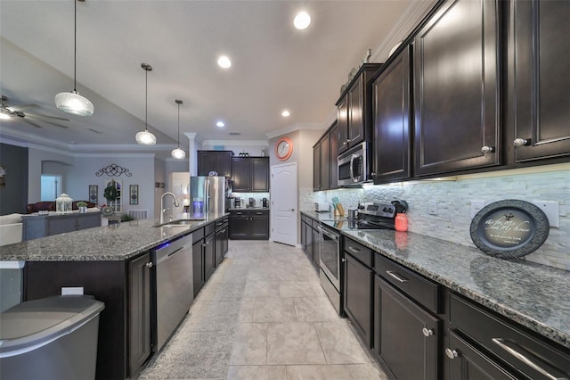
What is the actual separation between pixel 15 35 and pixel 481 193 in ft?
14.8

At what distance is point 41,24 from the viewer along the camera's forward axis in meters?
1.98

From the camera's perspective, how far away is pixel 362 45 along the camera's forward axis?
7.36ft

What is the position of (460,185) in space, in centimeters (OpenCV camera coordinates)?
(123, -3, 140)

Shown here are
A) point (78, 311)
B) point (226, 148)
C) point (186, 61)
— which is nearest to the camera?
point (78, 311)

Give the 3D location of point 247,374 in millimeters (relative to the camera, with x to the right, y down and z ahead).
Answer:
(-270, 1313, 1419)

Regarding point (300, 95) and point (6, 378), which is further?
point (300, 95)

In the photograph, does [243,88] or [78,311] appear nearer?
[78,311]

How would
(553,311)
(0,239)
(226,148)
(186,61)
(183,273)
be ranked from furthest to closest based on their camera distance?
(226,148) → (0,239) → (186,61) → (183,273) → (553,311)

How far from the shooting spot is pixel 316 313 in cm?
214

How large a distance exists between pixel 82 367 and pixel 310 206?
4208 mm

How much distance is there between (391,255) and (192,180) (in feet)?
16.8

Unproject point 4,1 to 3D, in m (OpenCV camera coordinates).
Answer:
(-2.43, -1.63, 1.72)

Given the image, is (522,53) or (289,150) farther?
(289,150)

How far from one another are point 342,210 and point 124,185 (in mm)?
8843

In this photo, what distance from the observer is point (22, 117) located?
3.76 meters

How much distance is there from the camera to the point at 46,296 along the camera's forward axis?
1209mm

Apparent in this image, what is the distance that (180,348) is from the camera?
1651 millimetres

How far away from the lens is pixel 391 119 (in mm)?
1646

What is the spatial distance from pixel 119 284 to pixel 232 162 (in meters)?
4.98

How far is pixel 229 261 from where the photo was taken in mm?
3797

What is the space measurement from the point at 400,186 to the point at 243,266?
282 centimetres

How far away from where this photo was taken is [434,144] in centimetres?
124
